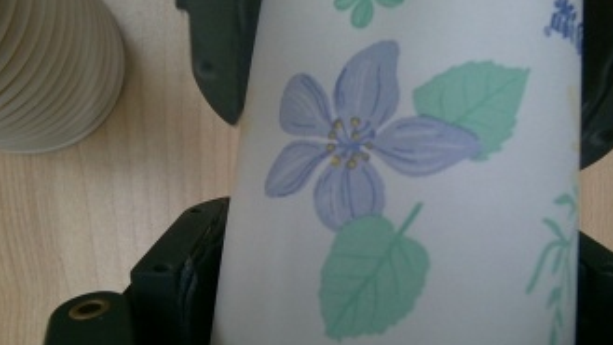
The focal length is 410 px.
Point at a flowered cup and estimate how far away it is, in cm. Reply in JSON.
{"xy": [394, 340], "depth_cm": 4.4}
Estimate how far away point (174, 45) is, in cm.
15.9
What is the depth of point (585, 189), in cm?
18.9
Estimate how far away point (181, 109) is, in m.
0.16
